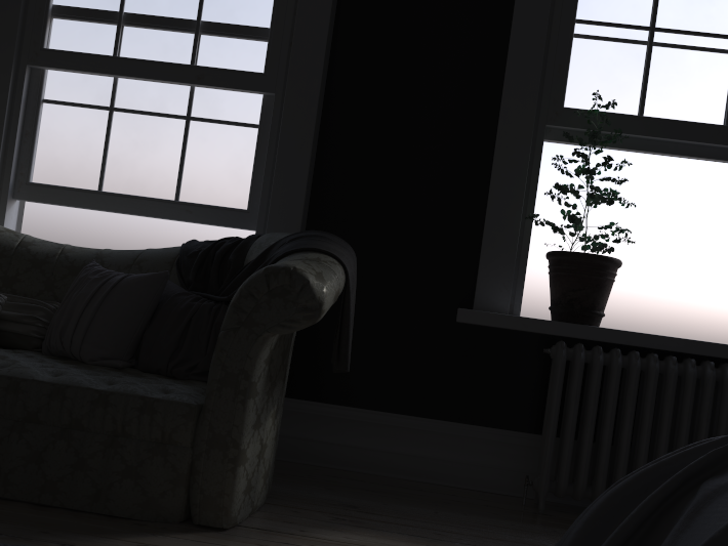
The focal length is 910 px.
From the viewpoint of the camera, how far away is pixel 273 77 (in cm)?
481

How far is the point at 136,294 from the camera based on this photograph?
383 centimetres

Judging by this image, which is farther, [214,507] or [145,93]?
[145,93]

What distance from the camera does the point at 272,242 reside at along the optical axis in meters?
3.95

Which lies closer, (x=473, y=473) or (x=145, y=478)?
(x=145, y=478)

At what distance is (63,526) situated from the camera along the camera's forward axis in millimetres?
2909

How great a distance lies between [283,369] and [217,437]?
0.51 m

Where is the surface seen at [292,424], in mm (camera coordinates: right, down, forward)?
(-375, 800, 4763)

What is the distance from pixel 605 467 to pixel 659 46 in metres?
2.13

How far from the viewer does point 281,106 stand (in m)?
4.81

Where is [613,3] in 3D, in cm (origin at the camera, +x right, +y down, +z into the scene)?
(127, -137, 467)

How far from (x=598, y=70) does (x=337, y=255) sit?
199cm

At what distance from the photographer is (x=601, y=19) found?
4673mm

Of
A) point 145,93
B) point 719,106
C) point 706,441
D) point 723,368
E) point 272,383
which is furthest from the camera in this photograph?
point 145,93

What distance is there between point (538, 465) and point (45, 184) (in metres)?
3.00

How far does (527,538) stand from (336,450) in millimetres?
1351

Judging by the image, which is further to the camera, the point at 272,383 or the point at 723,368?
the point at 723,368

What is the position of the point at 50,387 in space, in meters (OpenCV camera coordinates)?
(-1.11, 0.41, 3.22)

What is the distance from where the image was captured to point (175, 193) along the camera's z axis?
4.90 meters

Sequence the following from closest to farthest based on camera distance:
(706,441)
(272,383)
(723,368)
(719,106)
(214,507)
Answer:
(706,441)
(214,507)
(272,383)
(723,368)
(719,106)

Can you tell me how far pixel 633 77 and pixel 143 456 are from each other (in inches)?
121

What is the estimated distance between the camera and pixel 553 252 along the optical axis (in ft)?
14.6

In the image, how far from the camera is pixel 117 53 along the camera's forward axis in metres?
4.93
